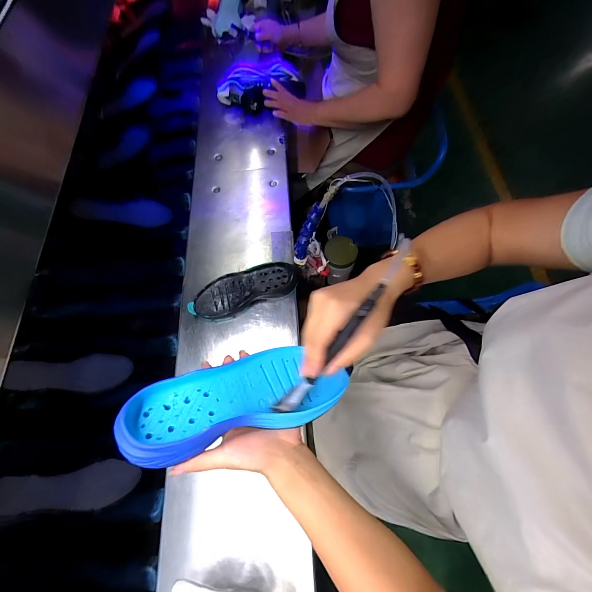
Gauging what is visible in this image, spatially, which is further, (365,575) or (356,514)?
(356,514)

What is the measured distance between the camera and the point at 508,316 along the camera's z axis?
9.87 inches

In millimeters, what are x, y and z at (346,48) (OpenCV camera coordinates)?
(122, -594, 696)

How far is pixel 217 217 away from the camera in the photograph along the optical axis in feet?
2.229

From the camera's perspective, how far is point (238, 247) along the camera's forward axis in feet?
2.092

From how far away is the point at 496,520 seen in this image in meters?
0.199

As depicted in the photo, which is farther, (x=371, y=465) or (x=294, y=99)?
(x=294, y=99)

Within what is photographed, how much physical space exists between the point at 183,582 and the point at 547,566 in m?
0.479

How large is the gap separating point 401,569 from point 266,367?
0.223 meters

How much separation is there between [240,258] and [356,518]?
19.26 inches

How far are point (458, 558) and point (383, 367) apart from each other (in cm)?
26.7

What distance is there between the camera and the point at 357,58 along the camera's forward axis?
728 millimetres

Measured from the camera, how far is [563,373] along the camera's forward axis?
17.9 centimetres

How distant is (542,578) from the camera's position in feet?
0.533

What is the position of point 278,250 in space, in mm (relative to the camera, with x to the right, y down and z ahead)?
(-38, -98, 625)

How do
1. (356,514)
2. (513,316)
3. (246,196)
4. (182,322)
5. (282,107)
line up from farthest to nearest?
(282,107) → (246,196) → (182,322) → (356,514) → (513,316)

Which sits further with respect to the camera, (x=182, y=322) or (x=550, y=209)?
(x=182, y=322)

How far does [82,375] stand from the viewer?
0.559m

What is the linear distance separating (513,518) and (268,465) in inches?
7.60

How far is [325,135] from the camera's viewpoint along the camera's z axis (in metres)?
0.814

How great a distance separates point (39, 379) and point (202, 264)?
0.356 meters

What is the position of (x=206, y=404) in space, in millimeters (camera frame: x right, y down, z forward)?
(-93, 113, 301)

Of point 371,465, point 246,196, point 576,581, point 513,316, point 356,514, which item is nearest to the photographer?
point 576,581
